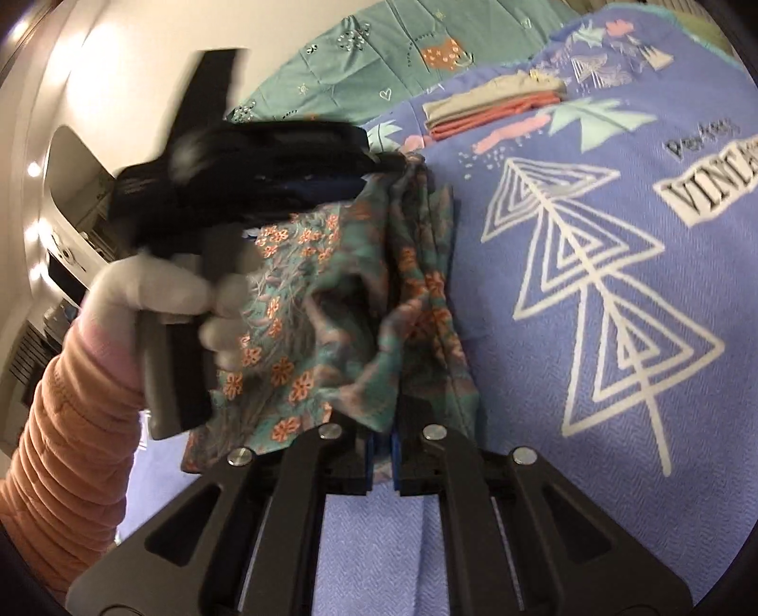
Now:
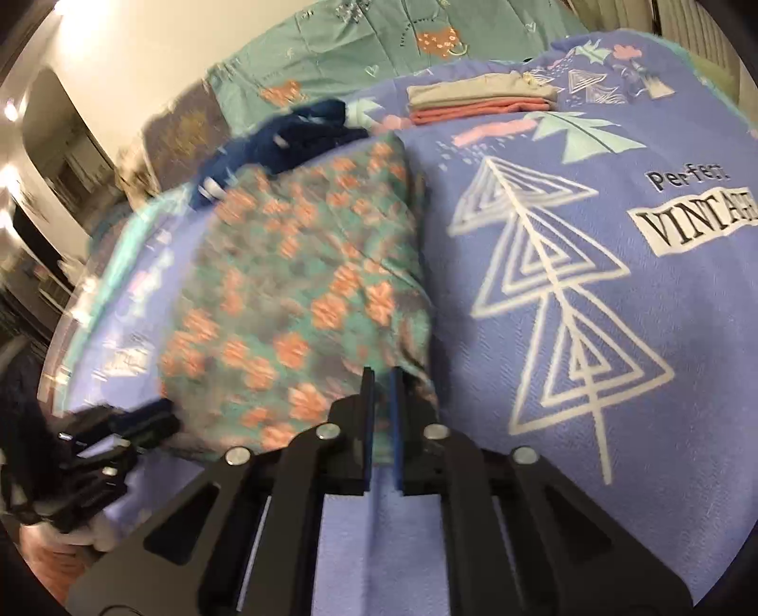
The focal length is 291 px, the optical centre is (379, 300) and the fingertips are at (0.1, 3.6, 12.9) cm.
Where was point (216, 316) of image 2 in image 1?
[257, 340]
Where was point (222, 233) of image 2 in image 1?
[261, 268]
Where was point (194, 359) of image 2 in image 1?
[236, 383]
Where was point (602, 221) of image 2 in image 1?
[629, 201]
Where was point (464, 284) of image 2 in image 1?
[503, 288]
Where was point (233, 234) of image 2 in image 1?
[271, 267]
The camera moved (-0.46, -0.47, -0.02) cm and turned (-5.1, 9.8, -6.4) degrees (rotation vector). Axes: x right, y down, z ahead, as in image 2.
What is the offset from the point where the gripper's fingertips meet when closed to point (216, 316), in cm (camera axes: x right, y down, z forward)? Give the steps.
In image 1: (257, 340)
Lens distortion: too large to triangulate
Depth ≈ 17.9 cm
Right of the camera ≈ -11.3 cm
Down from the camera ≈ 1.1 cm
Offset = (right, down, depth) - fingertips = (-11.3, 1.1, 17.9) - (0.1, 3.6, 12.9) = (-11.4, -2.5, 5.0) cm
Between the fingers? no
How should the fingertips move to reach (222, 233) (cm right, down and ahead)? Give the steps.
In image 1: (261, 268)
Lens distortion: too large to triangulate
Depth ≈ 24.8 cm
Right of the camera ≈ -15.3 cm
Down from the camera ≈ -6.5 cm
Offset = (right, down, depth) - fingertips = (-15.3, -6.5, 24.8) - (0.1, 3.6, 12.9) = (-15.4, -10.1, 11.9) cm
Between the fingers? no
